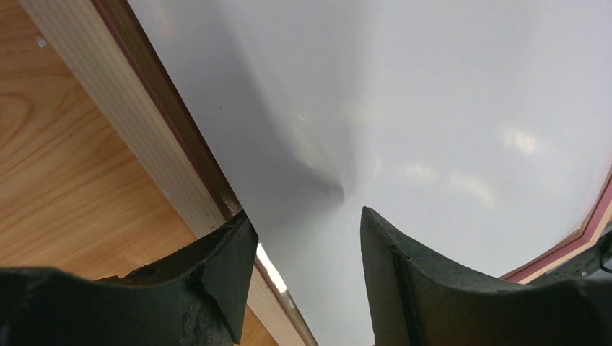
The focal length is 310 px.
<question>What's the camera depth reading for the point at x=343, y=58?
1) 13.3 cm
2) 27.8 cm
3) 6.4 cm
4) 3.1 cm</question>
<answer>1</answer>
<question>ok so the point at x=517, y=172 and the point at x=255, y=47, which one is further away from the camera in this shot
1) the point at x=517, y=172
2) the point at x=255, y=47</question>
<answer>1</answer>
<question>i need the depth for the point at x=110, y=51
1) 9.3 cm
2) 2.7 cm
3) 1.4 cm
4) 5.0 cm</question>
<answer>1</answer>
<question>depth from camera for the point at x=276, y=200
1) 15.5 cm
2) 7.7 cm</question>
<answer>1</answer>
<question>Work out how far the point at x=355, y=104 is from the camera's viewpoint.
1) 6.8 cm
2) 68.8 cm
3) 31.7 cm
4) 14.6 cm</question>
<answer>4</answer>
<question>How far from the camera would you say the point at x=200, y=50 is?
1) 11.0 cm
2) 5.1 cm</question>
<answer>1</answer>
